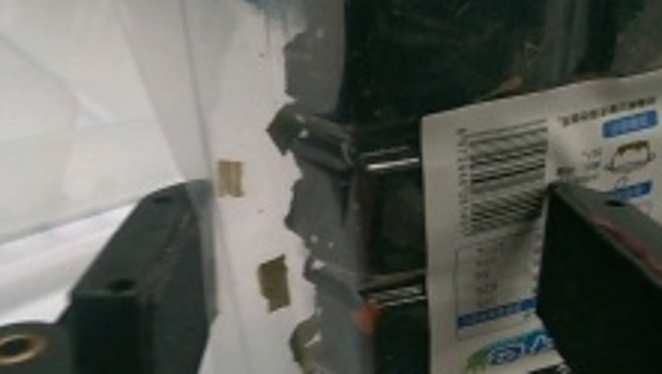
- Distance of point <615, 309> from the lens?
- 7.7 cm
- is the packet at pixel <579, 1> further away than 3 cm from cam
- yes
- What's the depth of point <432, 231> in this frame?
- 9.1 cm
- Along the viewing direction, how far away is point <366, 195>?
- 8.7 cm
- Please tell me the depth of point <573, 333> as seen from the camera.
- 8.8 cm
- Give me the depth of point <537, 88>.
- 8.8 cm
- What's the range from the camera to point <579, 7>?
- 8.5 cm
